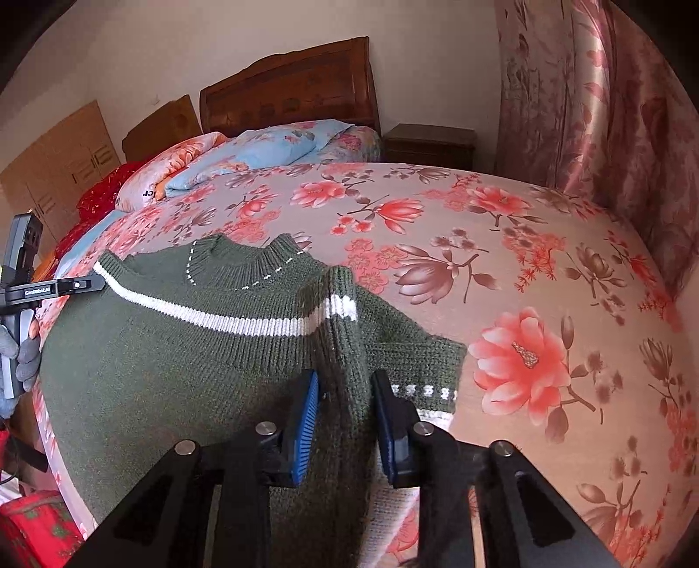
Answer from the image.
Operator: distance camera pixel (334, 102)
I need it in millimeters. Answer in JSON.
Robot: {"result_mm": 1291}
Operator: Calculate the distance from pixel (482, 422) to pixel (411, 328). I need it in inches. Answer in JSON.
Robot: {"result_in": 2.7}
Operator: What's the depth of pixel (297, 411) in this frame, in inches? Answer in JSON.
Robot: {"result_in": 3.3}
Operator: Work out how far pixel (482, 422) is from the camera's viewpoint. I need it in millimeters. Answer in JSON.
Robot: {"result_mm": 126}
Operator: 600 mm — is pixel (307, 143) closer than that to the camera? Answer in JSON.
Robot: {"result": false}
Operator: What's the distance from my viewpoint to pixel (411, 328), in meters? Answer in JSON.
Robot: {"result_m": 0.147}
